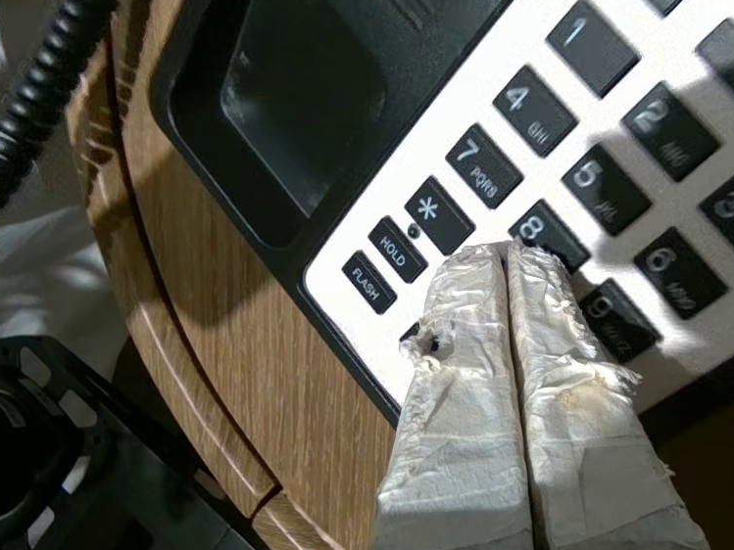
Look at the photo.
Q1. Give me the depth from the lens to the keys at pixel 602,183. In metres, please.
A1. Somewhere near 0.116m.

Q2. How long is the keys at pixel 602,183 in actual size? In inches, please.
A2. Estimated 0.6in.

